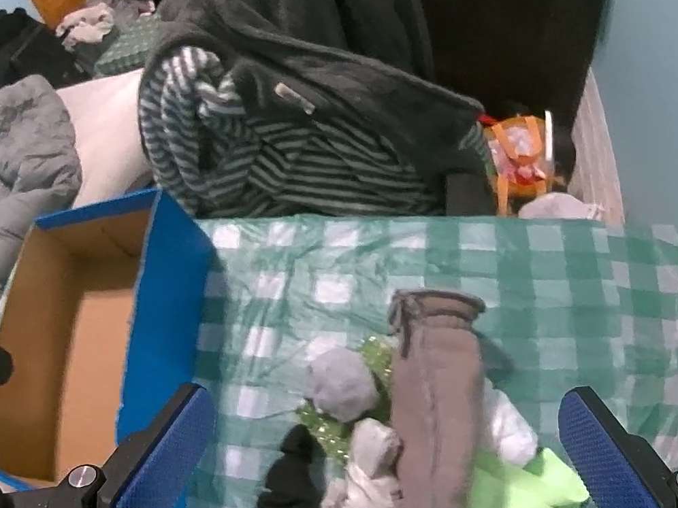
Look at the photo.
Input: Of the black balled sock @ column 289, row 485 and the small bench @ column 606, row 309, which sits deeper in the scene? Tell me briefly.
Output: The small bench, I'd say.
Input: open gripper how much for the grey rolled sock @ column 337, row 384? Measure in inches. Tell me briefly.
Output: 2.0 inches
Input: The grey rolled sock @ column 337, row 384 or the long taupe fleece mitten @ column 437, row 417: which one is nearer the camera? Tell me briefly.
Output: The long taupe fleece mitten, it seems.
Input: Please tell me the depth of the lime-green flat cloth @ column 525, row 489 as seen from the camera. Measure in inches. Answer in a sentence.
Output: Its depth is about 11.3 inches.
